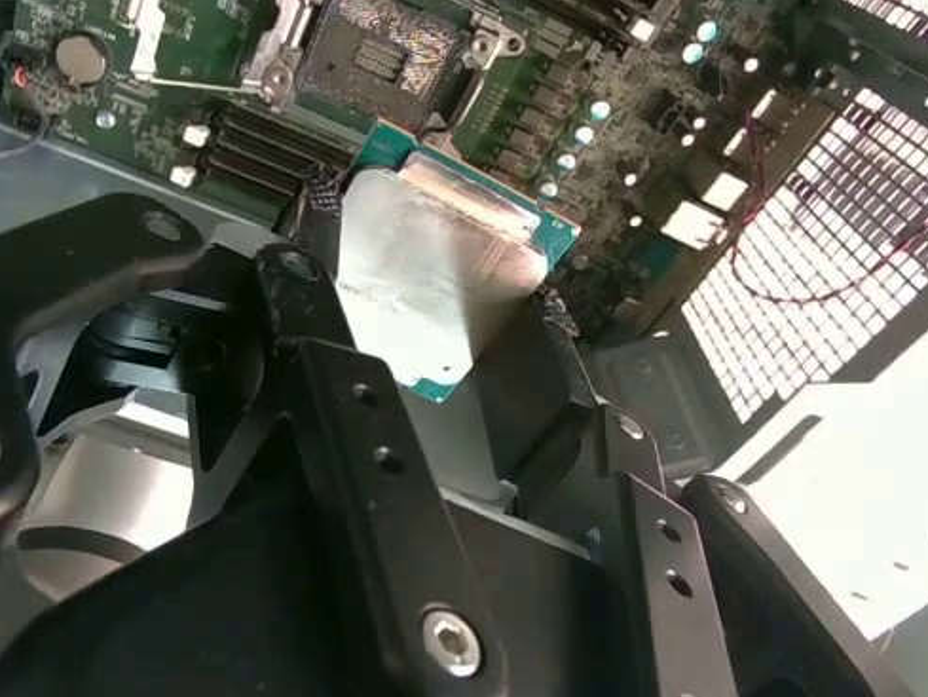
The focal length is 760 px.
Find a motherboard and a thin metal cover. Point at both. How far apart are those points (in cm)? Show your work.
Motherboard: at (570, 27), depth ~ 30.1 cm
Thin metal cover: at (429, 280), depth ~ 14.7 cm
Gap across the image ~ 12.8 cm
Depth gap = 30.1 - 14.7 = 15.4 cm
Total distance = sqrt(gap across the image**2 + depth gap**2) = sqrt(12.8**2 + 15.4**2) = 20.0 cm
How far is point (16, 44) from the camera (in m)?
0.30
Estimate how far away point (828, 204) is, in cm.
27.2
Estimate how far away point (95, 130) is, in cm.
33.3
